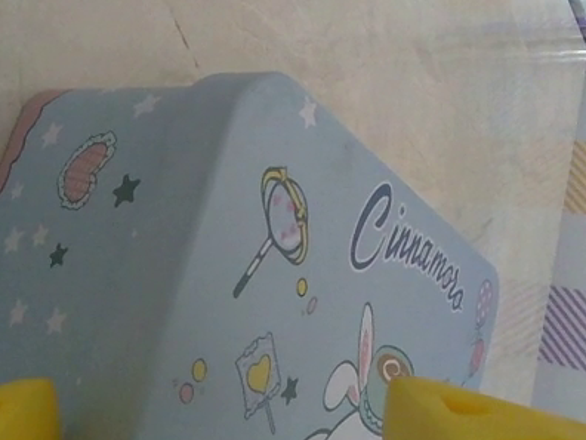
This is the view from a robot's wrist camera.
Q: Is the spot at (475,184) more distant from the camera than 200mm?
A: yes
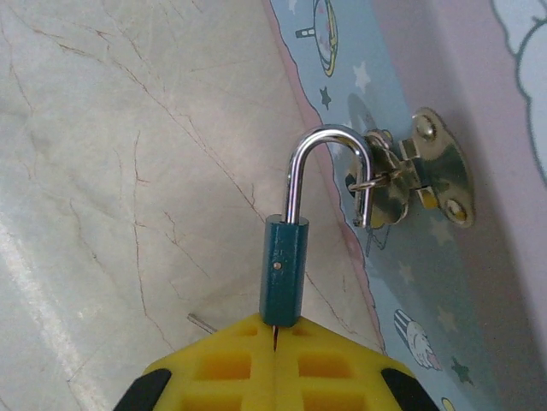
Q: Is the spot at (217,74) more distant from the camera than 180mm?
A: no
